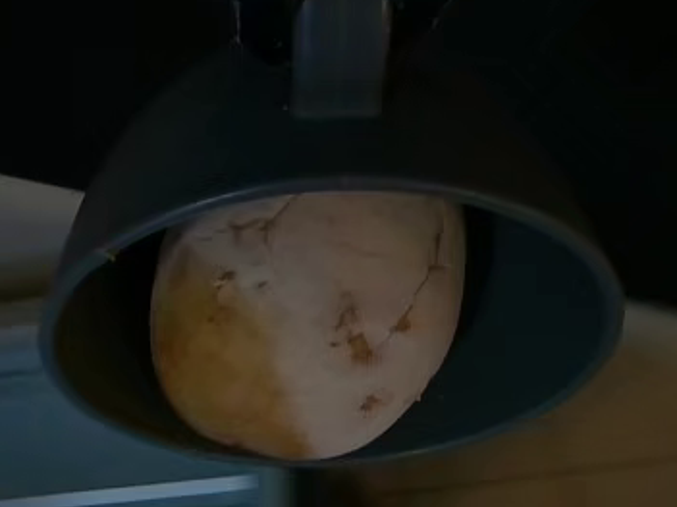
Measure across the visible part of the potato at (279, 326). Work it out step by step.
Real span ≈ 5.0 cm
Opposite edges: (151, 326), (454, 326)
Span in pixels = 454 - 151 = 303 px
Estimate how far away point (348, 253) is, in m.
0.11
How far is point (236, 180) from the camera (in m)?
0.09
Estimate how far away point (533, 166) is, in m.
0.09
